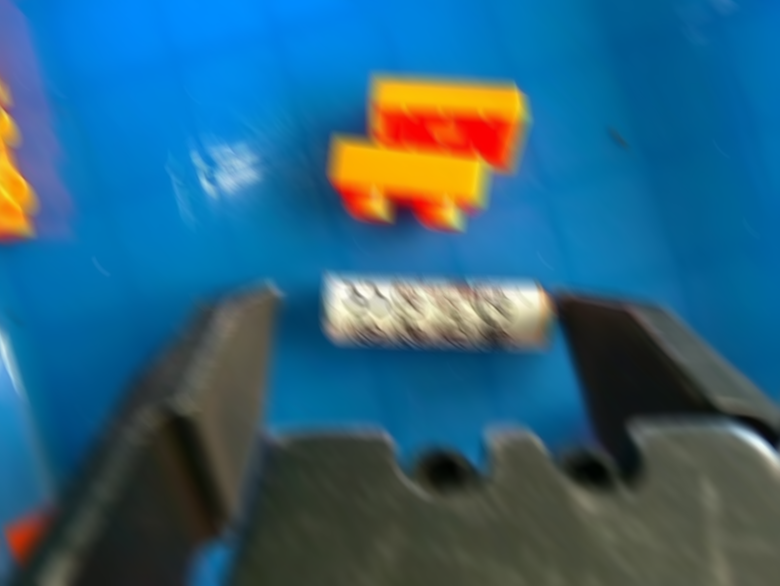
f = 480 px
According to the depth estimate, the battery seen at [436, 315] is 10.0 cm from the camera.
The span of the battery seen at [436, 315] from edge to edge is 1.3 cm.
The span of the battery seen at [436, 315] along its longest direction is 4.7 cm.
